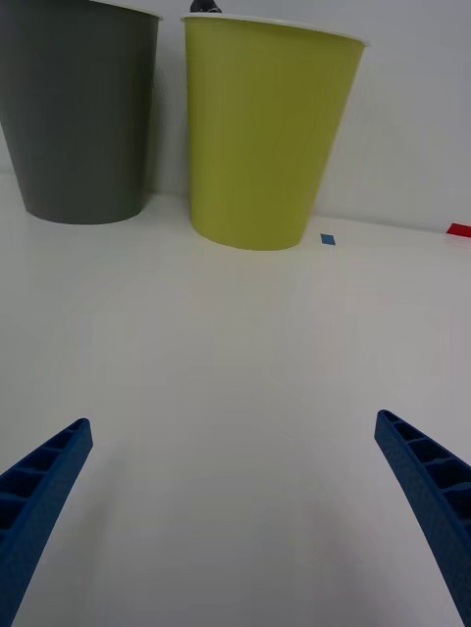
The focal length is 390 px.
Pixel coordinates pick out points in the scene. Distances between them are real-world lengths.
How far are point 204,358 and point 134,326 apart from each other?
0.068 meters

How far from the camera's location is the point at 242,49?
0.354 meters

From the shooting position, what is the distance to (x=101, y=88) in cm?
40.2

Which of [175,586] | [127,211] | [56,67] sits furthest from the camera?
[127,211]

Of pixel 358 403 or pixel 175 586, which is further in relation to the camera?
pixel 358 403

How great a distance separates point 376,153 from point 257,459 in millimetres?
520

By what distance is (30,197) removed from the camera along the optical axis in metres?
0.474

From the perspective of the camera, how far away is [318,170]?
0.456 m

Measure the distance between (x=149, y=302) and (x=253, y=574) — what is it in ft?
0.780

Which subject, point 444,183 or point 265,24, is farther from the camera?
point 444,183

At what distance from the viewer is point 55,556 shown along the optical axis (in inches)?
6.70

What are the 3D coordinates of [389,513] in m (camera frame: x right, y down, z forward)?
(0.084, 0.109, 0.207)

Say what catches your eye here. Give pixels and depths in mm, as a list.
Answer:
- gray bin (82, 108): 406 mm

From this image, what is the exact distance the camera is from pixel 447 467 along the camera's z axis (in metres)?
0.126

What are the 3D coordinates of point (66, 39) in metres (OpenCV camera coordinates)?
(-0.160, -0.262, 0.363)

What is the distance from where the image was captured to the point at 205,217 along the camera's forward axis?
0.483 metres

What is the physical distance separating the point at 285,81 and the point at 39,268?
0.989ft

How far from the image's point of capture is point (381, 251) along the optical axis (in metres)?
0.531
